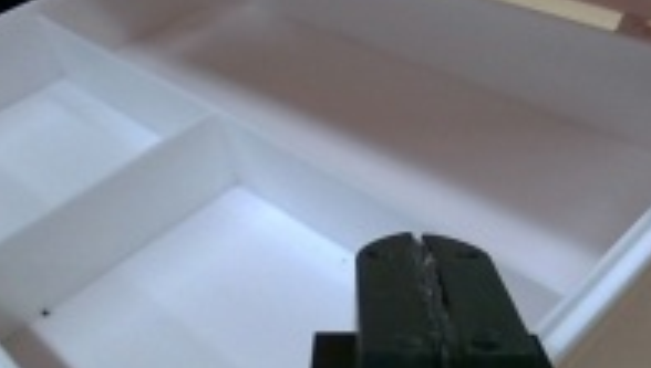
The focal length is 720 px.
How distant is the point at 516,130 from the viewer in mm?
197

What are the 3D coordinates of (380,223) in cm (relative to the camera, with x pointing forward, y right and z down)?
(16.8, 1.3, 1.0)

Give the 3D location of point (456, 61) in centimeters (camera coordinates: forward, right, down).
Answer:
(22.1, 4.0, -3.7)

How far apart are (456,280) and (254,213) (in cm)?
11.4

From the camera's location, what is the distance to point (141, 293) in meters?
0.177

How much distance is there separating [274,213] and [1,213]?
0.274 feet

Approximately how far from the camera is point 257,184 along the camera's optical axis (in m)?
0.199

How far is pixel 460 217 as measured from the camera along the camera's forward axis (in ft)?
0.576

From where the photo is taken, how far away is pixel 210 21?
28.1 cm

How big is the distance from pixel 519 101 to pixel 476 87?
0.015 metres

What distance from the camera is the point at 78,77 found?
0.856 ft

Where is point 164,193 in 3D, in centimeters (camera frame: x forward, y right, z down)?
(19.2, -4.2, 0.3)

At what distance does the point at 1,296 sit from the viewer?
169 millimetres

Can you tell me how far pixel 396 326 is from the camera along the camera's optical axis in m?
0.079

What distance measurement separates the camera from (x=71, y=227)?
0.587ft

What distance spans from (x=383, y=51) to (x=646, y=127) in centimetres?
9.3
